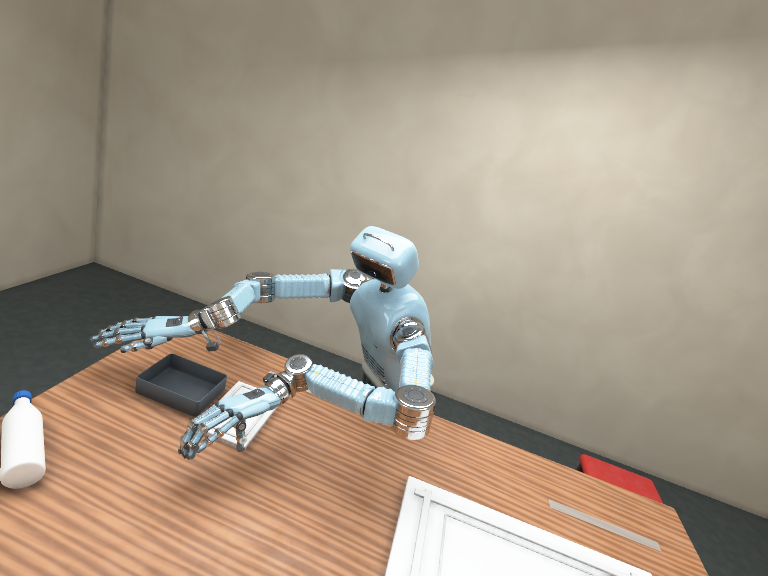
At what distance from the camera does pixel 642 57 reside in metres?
2.15

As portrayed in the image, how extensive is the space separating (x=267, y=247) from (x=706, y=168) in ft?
8.10

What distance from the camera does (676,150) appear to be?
2236 mm

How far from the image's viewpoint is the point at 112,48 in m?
2.69

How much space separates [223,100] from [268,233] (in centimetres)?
81.6

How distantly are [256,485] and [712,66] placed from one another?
259.5 cm

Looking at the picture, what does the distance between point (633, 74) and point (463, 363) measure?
180.0cm

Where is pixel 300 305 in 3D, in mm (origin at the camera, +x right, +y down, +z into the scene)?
(-552, 116, 2960)

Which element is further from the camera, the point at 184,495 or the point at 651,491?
the point at 651,491

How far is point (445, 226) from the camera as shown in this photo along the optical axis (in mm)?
2597

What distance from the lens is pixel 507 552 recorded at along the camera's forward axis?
1.01 metres

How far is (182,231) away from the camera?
2.98 m

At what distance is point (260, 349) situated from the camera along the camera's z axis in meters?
1.49

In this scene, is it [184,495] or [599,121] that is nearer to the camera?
[184,495]

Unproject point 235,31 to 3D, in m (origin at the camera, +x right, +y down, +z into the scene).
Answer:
(-0.833, -1.439, 2.512)

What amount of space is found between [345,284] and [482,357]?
1.55m

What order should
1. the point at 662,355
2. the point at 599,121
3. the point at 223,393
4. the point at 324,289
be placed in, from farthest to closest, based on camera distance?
the point at 662,355 → the point at 599,121 → the point at 324,289 → the point at 223,393

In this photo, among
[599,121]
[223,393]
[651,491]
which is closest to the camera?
[223,393]

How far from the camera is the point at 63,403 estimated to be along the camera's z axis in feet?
3.45

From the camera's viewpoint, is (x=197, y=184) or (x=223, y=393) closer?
(x=223, y=393)

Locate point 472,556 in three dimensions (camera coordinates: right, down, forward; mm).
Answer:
(192, 583, 972)

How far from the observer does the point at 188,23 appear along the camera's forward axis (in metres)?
2.55

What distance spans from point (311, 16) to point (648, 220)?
209.7 cm
